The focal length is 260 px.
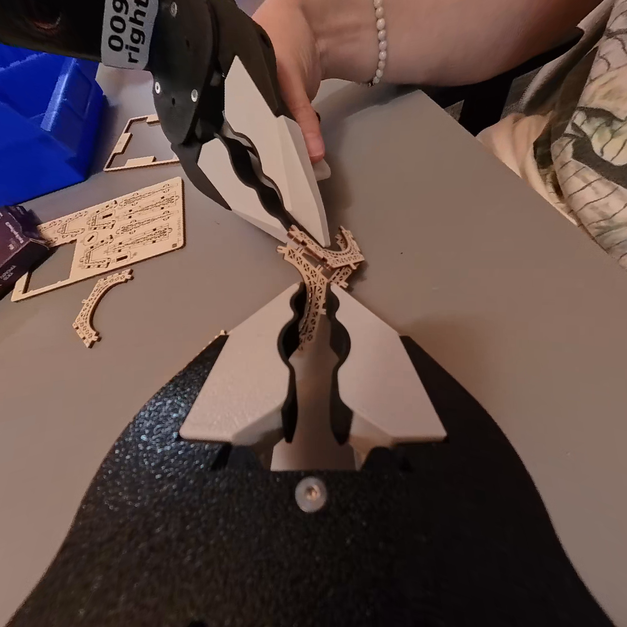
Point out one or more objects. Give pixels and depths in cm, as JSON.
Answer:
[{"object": "leg", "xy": [322, 251], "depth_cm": 14.3}, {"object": "table", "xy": [475, 305], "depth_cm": 16.0}, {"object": "spare arch", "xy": [92, 304], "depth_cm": 21.5}]

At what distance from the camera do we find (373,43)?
0.677ft

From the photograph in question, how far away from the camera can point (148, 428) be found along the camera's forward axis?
0.213 ft

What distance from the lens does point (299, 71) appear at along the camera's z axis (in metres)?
0.158

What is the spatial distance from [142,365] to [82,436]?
56mm

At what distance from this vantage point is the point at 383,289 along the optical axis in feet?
0.577

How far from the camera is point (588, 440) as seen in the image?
0.125 meters

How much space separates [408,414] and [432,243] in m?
0.148

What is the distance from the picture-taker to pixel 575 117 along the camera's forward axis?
0.188 meters

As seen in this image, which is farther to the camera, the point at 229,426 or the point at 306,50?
the point at 306,50

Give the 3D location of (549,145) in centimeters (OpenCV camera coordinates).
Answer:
(19.7, -14.1, 22.0)

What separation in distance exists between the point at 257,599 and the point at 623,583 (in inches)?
6.38

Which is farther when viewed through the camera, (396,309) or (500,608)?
(396,309)

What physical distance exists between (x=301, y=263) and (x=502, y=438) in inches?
4.35

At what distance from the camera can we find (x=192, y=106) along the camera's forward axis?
15.3 cm

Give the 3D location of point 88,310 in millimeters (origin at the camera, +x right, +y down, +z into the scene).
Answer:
(-181, -3, 212)

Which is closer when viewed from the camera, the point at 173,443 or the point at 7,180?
the point at 173,443

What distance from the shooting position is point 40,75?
1.118 feet
